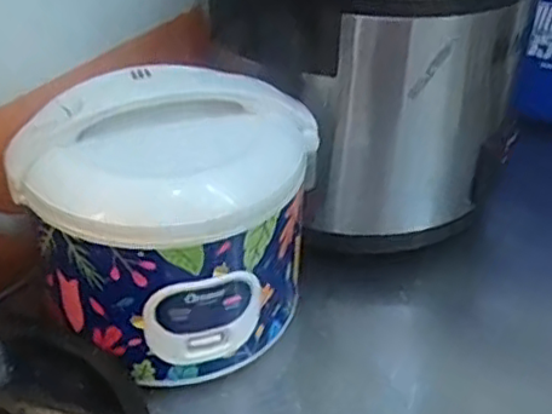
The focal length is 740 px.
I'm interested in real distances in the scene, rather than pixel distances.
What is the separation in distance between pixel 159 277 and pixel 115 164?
113 mm

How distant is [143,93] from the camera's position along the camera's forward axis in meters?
0.663

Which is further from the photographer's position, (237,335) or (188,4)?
(188,4)

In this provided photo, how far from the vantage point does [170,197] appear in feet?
2.131

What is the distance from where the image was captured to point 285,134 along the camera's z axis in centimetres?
67.6

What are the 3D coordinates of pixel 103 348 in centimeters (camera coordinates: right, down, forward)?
(-15.0, 12.3, 64.7)

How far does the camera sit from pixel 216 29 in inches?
28.49

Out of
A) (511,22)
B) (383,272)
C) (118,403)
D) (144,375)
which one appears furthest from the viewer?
(383,272)

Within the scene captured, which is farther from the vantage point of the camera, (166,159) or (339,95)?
(339,95)

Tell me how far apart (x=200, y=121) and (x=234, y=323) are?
0.598 ft

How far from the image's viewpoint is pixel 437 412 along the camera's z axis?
2.699ft

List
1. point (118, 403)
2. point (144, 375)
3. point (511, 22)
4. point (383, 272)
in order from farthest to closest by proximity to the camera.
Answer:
1. point (383, 272)
2. point (511, 22)
3. point (144, 375)
4. point (118, 403)

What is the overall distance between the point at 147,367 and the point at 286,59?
329 millimetres

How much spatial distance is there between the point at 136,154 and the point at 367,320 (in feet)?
1.103

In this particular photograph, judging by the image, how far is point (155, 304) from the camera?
0.610 m

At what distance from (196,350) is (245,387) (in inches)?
3.34

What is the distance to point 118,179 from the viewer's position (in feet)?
2.077

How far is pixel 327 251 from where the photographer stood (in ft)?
2.666

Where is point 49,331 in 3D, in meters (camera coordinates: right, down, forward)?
(-0.199, 0.109, 0.651)

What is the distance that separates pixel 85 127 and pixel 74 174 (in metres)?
0.042

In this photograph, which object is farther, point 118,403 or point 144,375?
point 144,375

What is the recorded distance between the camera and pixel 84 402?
1.970 feet

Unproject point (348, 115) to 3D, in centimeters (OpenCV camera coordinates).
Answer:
(7.7, -9.7, 78.0)
